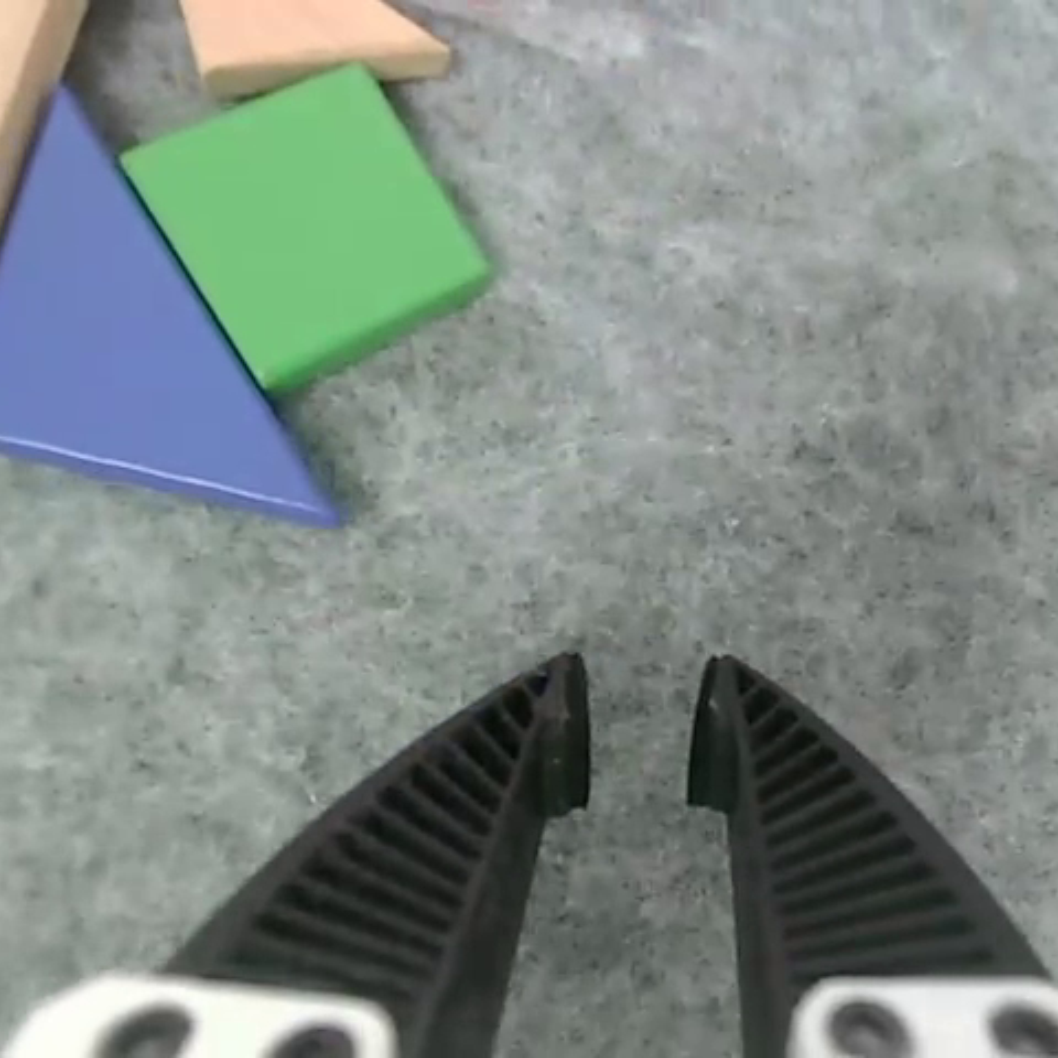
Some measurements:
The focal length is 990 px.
Any idea how wide the green square is?
(A) 2.8 inches
(B) 1.4 inches
(C) 5.7 inches
Answer: (B)
Estimate the distance from the camera to the green square.
(A) 2.8 inches
(B) 5.3 inches
(C) 10.0 inches
Answer: (B)
